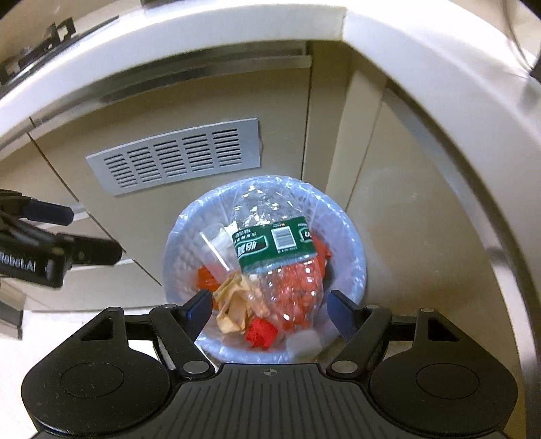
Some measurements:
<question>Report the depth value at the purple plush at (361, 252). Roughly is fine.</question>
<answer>not in this picture</answer>
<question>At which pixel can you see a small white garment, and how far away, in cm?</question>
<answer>not in view</answer>
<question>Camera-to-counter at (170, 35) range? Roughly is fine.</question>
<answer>15 cm</answer>
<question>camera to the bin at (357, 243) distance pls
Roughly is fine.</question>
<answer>30 cm</answer>
